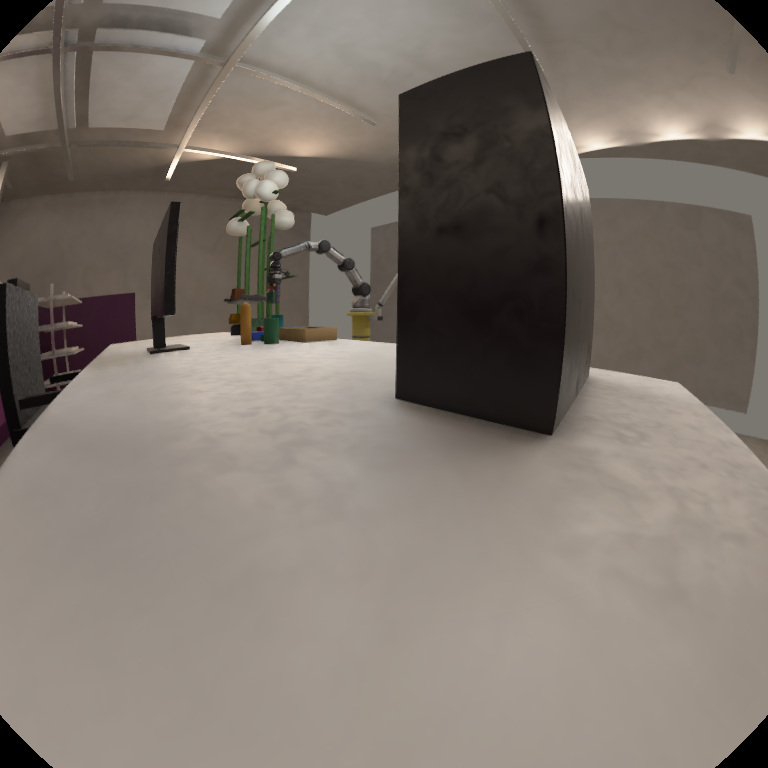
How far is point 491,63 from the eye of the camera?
19.2 cm

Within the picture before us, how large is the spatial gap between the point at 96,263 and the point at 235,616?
17.525 feet

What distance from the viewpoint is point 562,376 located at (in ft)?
0.793

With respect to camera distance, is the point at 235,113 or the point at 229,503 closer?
the point at 229,503

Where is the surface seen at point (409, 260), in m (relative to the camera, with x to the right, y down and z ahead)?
(0.029, -0.139, 0.324)

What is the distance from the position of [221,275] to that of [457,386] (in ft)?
17.608

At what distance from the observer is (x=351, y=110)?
2.039 m

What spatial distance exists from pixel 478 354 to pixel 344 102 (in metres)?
3.319

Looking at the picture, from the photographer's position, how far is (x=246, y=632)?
0.072 m

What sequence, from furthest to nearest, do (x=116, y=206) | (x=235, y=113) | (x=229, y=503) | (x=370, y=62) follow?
(x=116, y=206) > (x=235, y=113) > (x=370, y=62) > (x=229, y=503)

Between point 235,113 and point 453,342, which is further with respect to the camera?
point 235,113

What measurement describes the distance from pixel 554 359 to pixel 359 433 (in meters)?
0.183

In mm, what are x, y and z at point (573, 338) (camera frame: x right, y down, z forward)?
(199, -48, 276)

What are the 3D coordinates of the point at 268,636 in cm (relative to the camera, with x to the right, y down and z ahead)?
(-3.8, 8.4, 7.2)

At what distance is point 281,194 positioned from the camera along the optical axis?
4.427 m

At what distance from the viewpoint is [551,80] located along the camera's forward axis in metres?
1.381

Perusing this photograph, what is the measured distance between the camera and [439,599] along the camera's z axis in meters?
0.093

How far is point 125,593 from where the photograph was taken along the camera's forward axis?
0.070m

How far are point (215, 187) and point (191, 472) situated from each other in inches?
213.25

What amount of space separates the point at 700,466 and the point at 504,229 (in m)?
0.283

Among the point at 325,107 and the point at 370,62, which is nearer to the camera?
the point at 370,62

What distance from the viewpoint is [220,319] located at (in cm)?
462.3

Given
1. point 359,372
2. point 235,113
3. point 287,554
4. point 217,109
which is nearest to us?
point 287,554
